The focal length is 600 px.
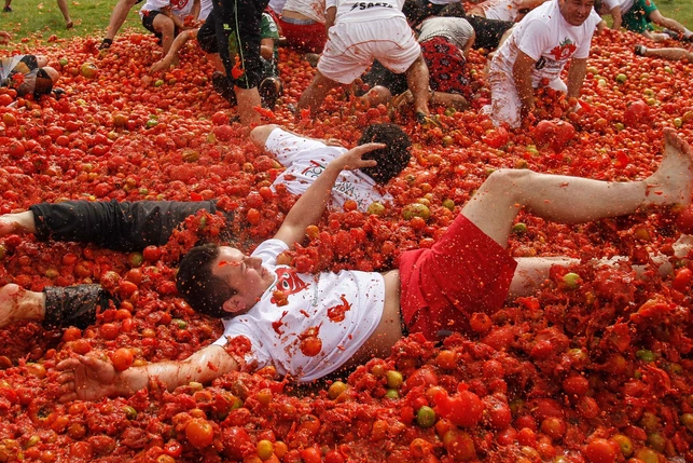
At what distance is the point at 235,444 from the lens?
279cm

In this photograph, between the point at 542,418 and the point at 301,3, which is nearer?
the point at 542,418

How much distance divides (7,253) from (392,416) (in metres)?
2.91

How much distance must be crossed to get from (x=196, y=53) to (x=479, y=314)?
20.1 ft

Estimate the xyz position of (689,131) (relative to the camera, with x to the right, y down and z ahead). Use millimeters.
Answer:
(3517, -1028, 6283)

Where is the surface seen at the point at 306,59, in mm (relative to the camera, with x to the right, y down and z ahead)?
(-561, -2404, 8456)

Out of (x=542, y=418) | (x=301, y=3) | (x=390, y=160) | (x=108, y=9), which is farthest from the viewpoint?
(x=108, y=9)

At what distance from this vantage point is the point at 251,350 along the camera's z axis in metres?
3.31

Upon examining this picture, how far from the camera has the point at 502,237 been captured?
337 cm

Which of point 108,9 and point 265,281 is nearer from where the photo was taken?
point 265,281

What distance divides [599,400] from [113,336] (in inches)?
110

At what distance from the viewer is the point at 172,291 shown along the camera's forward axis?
404 cm

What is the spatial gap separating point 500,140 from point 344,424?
3.82 meters

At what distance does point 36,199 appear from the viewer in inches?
189

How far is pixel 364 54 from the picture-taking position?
642cm

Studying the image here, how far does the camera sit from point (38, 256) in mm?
4135

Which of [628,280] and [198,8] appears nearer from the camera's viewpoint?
[628,280]

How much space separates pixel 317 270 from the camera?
12.4ft

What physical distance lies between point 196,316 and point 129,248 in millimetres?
805

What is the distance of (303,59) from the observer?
28.2 ft

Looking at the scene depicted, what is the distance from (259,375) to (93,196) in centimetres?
248

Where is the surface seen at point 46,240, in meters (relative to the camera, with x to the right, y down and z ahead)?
(-2.10, 0.06, 4.16)

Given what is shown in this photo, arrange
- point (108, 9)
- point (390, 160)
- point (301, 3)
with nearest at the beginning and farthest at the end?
point (390, 160)
point (301, 3)
point (108, 9)
